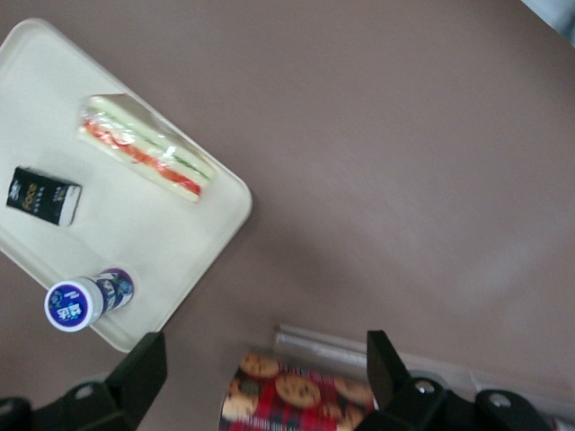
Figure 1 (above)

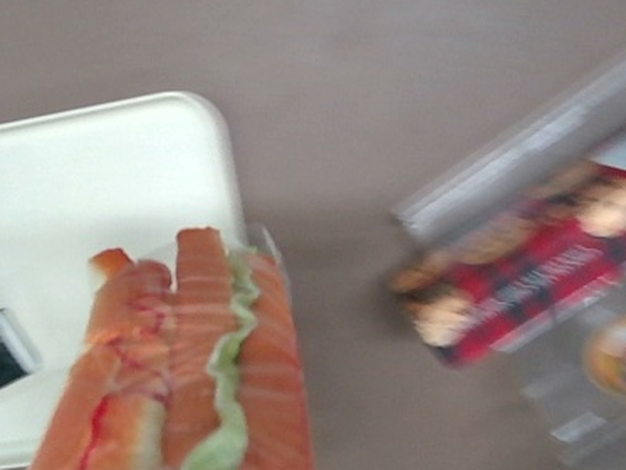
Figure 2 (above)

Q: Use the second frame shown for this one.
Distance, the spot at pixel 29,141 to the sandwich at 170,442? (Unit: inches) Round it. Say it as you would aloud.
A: sixteen inches
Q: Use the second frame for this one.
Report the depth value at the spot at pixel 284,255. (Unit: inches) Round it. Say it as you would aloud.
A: nineteen inches
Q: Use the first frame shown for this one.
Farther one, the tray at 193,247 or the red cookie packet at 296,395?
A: the tray
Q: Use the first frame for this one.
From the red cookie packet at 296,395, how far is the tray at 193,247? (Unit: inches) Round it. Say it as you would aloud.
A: eight inches
